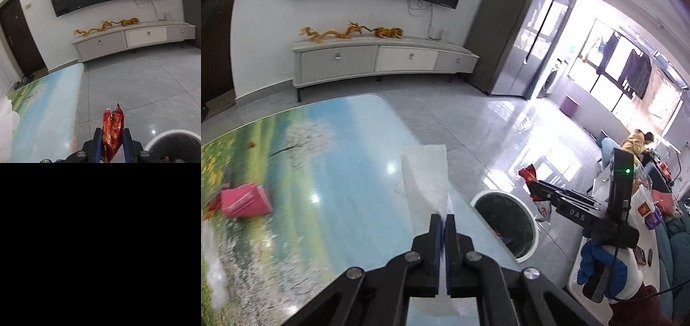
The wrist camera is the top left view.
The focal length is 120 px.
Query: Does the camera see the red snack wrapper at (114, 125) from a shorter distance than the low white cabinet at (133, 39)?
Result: yes
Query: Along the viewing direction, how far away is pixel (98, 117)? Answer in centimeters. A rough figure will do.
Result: I'd estimate 81 cm.
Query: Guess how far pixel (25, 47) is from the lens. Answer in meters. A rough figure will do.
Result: The depth is 2.10 m.
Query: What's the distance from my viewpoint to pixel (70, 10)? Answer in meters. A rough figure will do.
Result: Roughly 1.31 m.
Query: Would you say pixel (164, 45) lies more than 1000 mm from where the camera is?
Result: yes
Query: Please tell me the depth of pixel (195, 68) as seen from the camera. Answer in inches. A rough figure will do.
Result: It's roughly 38 in from the lens.
